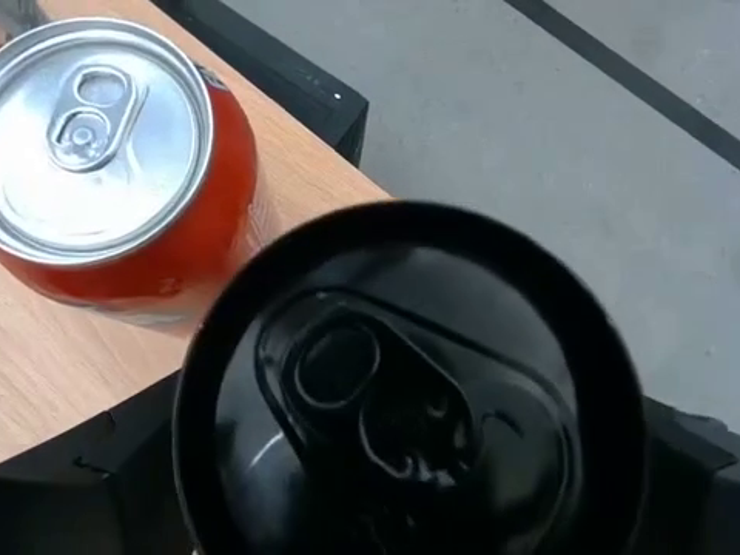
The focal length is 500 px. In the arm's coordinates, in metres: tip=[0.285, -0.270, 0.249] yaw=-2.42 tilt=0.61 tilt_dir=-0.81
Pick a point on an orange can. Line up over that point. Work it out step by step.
Orange can: pixel (105, 154)
Spot straight below the gripper: (362, 388)
Offset right in the image ≈ -0.056 m
Offset up in the image ≈ 0.040 m
Image right, in the arm's axes = (cos(yaw), sin(yaw)) = (cos(-2.42), sin(-2.42)) = (-0.751, -0.661)
Image up, in the arm's axes = (-sin(yaw), cos(yaw)) = (0.661, -0.751)
Move = offset right × image right + offset up × image up = -0.056 × (-0.751, -0.661) + 0.040 × (0.661, -0.751) = (0.068, 0.007) m
New position = tip + move = (0.285, -0.270) + (0.068, 0.007) = (0.353, -0.263) m
Length of the move = √(0.068² + 0.007²) = 0.068 m
Lined up already (within 0.02 m)? 0.068 ≥ 0.02, so no
